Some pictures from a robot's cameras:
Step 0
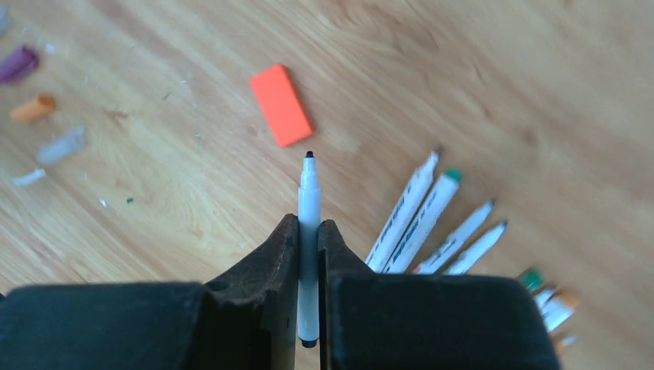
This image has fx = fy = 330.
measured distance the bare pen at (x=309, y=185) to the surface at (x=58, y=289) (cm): 10.3
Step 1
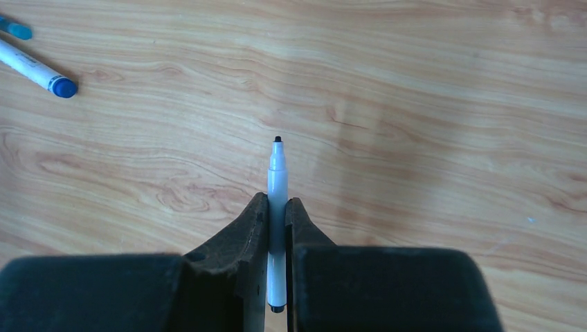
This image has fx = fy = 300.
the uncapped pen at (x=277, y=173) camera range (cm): 13.4
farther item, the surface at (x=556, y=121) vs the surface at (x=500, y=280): surface at (x=500, y=280)
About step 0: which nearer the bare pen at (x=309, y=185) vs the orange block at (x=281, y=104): bare pen
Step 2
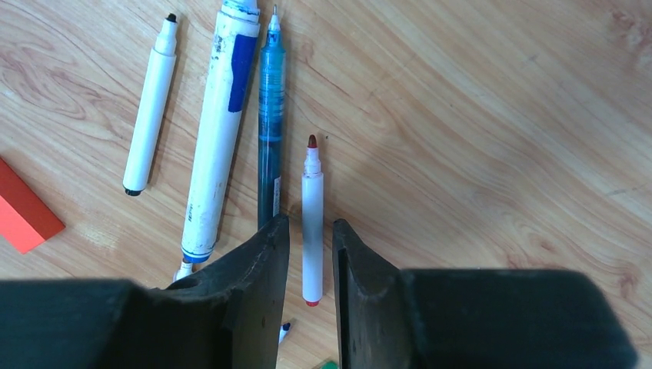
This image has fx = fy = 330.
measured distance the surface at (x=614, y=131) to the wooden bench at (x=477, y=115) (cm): 4.6
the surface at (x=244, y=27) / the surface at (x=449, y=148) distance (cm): 8.6
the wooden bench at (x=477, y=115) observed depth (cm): 12.0
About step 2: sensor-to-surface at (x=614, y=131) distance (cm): 11.4
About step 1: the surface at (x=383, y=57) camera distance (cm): 15.8
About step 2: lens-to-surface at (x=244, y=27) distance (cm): 11.0
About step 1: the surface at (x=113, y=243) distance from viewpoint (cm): 25.4
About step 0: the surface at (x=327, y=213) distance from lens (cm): 23.4
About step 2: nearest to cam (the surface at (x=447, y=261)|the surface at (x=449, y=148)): surface at (x=449, y=148)
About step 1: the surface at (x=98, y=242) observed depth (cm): 25.9
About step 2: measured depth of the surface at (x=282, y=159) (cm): 14.2
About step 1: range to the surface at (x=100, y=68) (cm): 21.6
